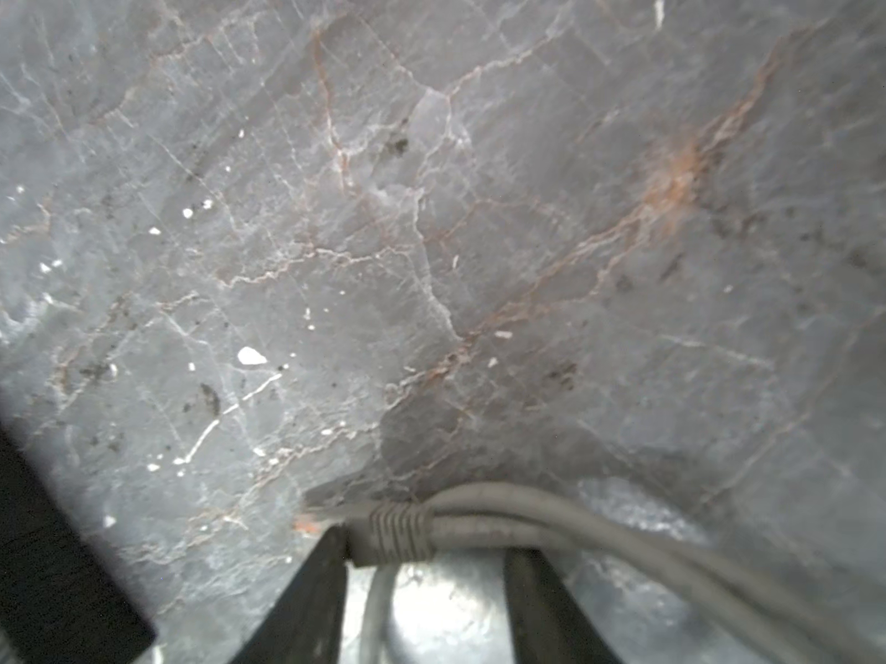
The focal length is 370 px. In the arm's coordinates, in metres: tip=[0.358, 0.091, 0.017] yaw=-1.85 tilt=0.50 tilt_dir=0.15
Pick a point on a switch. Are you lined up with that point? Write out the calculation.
Switch: pixel (6, 518)
Going straight down, the gripper lands at: (426, 545)
Error right in the image ≈ -0.137 m
Error up in the image ≈ -0.005 m (as if seen from straight overhead; perspective puts the point's pixel above the landing spot)
Image right, in the arm's axes = (cos(yaw), sin(yaw)) = (cos(-1.85), sin(-1.85)) = (-0.276, -0.961)
Image up, in the arm's axes = (-sin(yaw), cos(yaw)) = (0.961, -0.276)
Move = error right × image right + error up × image up = -0.137 × (-0.276, -0.961) + (-0.005) × (0.961, -0.276) = (0.033, 0.133) m
Goal = tip + move = (0.358, 0.091) + (0.033, 0.133) = (0.391, 0.224) m
Distance to move = √(0.033² + 0.133²) = 0.137 m
Lined up (within 0.02 m)? 0.137 ≥ 0.02, so no
